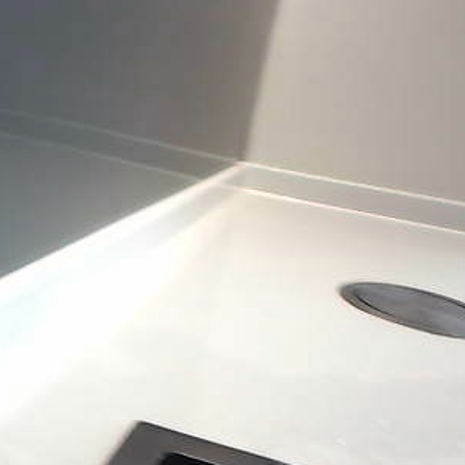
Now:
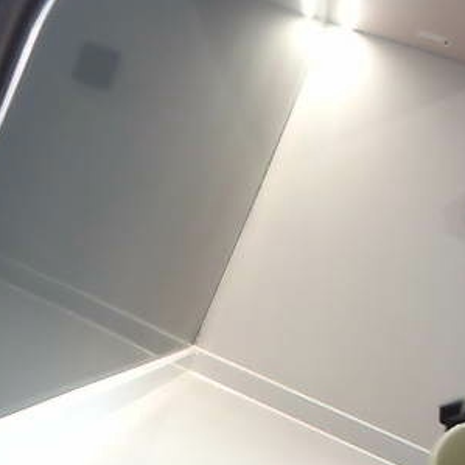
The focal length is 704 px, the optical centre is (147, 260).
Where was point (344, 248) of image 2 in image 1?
[390, 10]
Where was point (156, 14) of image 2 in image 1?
out of view
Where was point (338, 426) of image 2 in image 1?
[414, 210]
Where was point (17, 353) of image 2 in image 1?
[32, 194]
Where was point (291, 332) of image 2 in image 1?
[346, 121]
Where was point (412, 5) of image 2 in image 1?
out of view
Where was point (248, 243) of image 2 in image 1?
[279, 34]
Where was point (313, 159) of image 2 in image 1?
out of view
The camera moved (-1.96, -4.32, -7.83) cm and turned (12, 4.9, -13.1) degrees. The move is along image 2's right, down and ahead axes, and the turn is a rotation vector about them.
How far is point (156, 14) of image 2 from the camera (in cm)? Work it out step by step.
Match in image 1: out of view, so can't triangulate
Depth ≈ 62.9 cm
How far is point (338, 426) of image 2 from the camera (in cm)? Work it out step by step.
Match in image 1: (414, 210)
Lens distortion: small
Corrected for the turn = (414, 210) rotated by (-12, -4.9, 13.1) degrees = (339, 411)
Disparity in y = 411 - 426 = -15 px
Pixels from centre = 411 - 260 = 151 px
Depth = (focal length × move down - pixels from centre × move ahead) / disparity = (704 × (-4.32) - 151 × (-7.83)) / (-15) = (-3041.28 - (-1182.33)) / (-15) = -1858.95 / (-15) = 123.9 cm
